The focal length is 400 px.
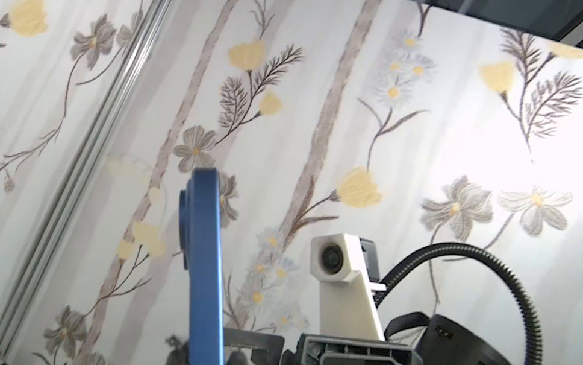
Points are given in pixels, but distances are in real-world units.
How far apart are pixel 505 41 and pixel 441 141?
0.209 meters

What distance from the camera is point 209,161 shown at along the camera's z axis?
819 mm

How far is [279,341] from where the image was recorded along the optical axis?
288mm

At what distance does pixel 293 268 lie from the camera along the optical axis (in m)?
0.786

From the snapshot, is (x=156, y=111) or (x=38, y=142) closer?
(x=38, y=142)

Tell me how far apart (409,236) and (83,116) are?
2.219 feet

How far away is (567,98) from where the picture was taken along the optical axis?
799 mm

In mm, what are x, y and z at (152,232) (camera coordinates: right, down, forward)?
(-288, 96, 803)

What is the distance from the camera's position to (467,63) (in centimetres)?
81.3

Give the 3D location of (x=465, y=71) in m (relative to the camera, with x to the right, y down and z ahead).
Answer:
(0.310, -0.197, 0.812)

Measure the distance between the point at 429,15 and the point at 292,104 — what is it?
30.4 cm

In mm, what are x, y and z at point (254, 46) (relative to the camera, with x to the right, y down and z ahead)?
(-82, -274, 845)

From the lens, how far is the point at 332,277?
1.019 feet

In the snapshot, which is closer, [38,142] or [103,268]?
[38,142]

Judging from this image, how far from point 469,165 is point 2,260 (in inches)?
35.19

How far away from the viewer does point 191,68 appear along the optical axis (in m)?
0.848

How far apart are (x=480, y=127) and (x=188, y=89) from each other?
22.08 inches

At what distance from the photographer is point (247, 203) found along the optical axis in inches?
31.68

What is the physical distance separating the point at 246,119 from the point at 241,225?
201 millimetres

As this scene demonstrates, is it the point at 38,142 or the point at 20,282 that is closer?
the point at 38,142

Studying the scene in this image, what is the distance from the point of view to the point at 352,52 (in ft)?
2.721
